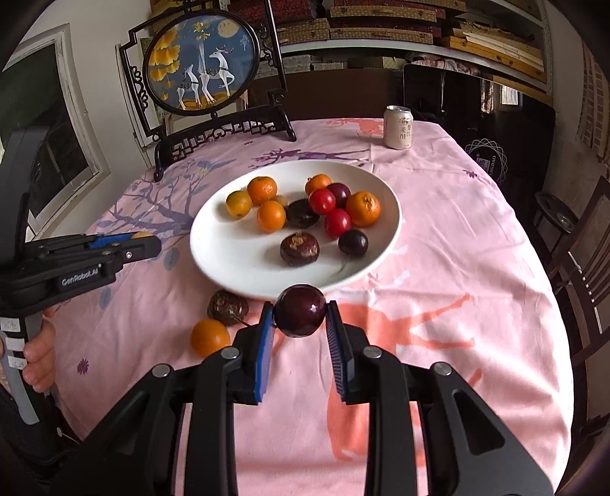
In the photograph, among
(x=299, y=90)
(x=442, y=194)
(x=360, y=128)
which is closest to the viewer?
(x=442, y=194)

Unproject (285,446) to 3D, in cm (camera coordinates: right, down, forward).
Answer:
(-1.2, 14.6, 12.8)

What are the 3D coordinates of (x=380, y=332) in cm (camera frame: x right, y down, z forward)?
(6.8, 7.1, 18.5)

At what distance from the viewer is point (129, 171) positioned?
3.784ft

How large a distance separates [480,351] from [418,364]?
0.06 m

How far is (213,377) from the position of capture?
0.06 m

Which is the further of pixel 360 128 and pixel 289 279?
pixel 360 128

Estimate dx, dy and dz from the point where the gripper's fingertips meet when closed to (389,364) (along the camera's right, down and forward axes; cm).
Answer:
(2.9, 0.3, -5.9)

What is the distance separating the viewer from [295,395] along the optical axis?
159 millimetres

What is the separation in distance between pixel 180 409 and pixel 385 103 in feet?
4.18

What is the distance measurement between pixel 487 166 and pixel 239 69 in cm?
122.8

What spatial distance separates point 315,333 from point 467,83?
9.378ft

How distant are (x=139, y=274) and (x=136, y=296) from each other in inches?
1.55

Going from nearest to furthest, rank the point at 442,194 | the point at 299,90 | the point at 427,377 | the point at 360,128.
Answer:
the point at 427,377
the point at 442,194
the point at 360,128
the point at 299,90

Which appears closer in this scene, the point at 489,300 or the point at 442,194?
the point at 489,300

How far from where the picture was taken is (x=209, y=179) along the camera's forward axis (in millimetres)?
438

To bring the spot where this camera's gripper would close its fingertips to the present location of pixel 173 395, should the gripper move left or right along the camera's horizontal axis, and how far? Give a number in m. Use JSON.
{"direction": "left", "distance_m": 0.045}

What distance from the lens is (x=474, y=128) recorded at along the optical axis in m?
1.64

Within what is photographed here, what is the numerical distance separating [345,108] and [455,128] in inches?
67.21

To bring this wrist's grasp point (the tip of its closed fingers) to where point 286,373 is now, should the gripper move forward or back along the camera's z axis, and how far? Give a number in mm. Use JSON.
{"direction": "forward", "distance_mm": 44}

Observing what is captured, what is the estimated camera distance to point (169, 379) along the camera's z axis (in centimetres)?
6.1

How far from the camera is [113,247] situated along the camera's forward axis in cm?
12.2

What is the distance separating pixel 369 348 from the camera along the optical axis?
80mm

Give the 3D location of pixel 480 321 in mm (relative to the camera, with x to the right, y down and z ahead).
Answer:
(168, 68, 166)

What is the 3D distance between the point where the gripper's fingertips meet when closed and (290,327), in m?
0.02

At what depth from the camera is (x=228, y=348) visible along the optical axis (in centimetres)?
8.0

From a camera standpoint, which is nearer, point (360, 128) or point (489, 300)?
point (489, 300)
